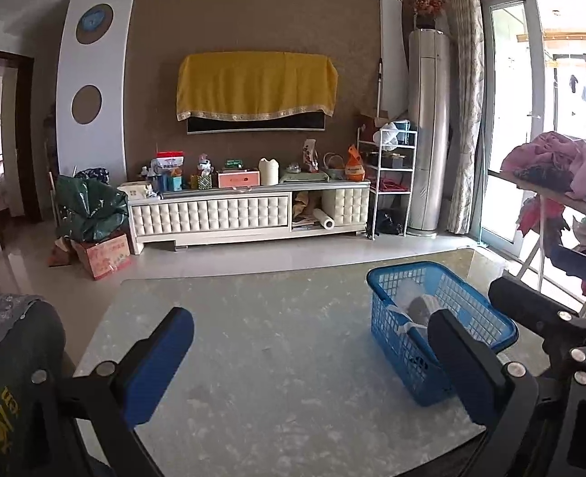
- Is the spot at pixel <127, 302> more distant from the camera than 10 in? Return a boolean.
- true
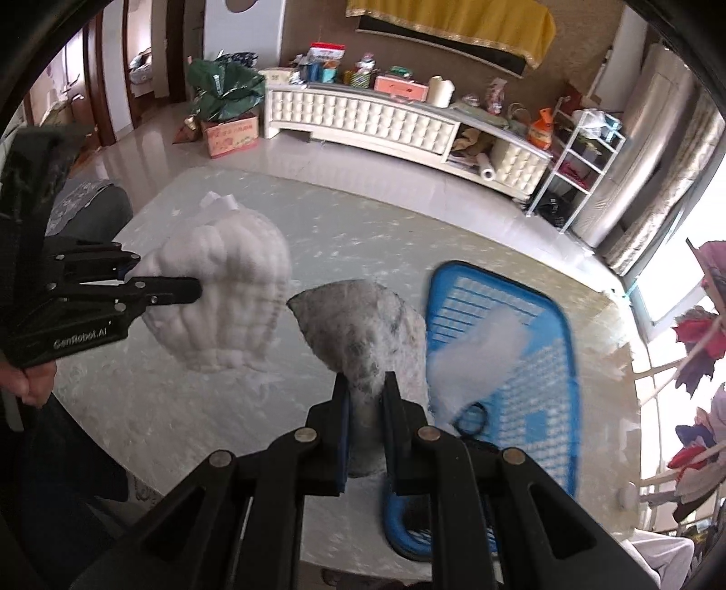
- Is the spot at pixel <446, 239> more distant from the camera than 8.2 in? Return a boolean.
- true
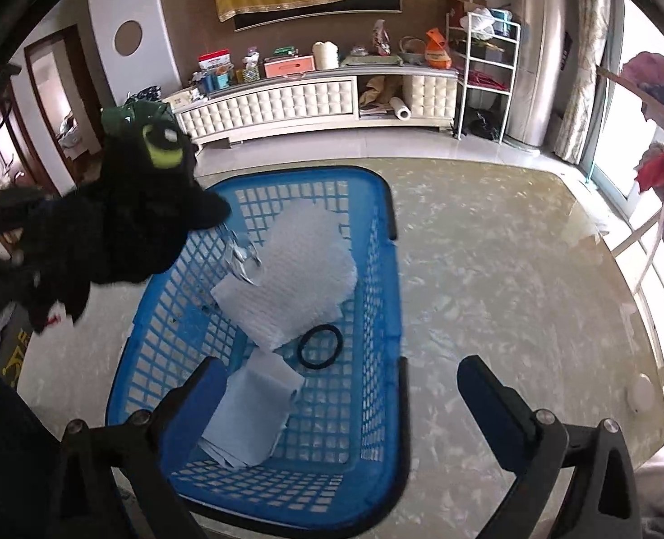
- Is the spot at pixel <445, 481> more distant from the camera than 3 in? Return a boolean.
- true
